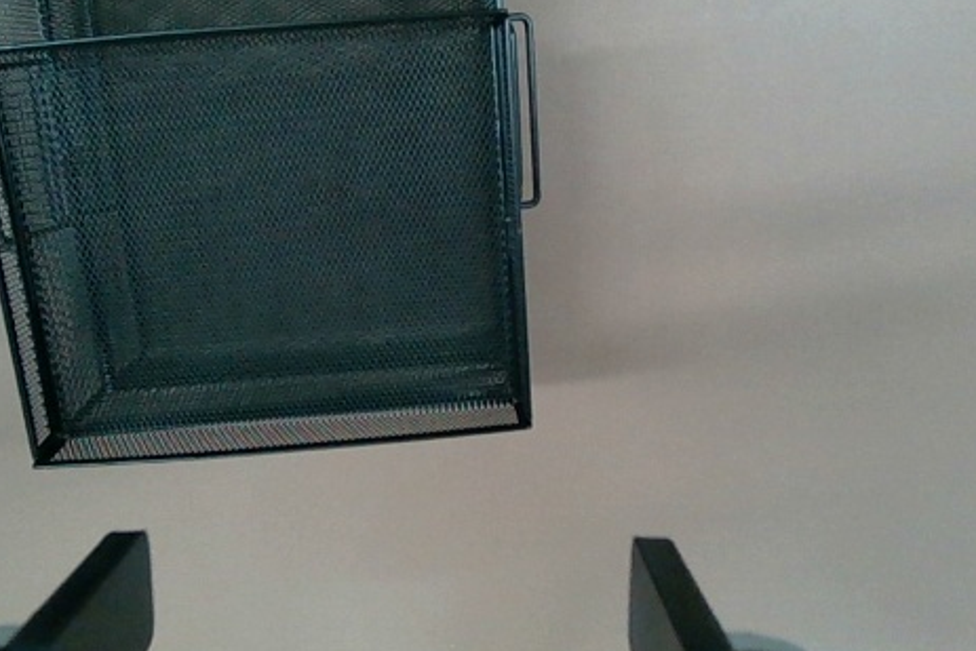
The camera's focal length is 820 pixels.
Along the tool axis, the basket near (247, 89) sits beyond the tool tip by 35.4 centimetres.
Compared with the fingertips, the basket sits off to the side by 11.1 centimetres to the left.
In the gripper's camera frame, the direction toward the basket is up.
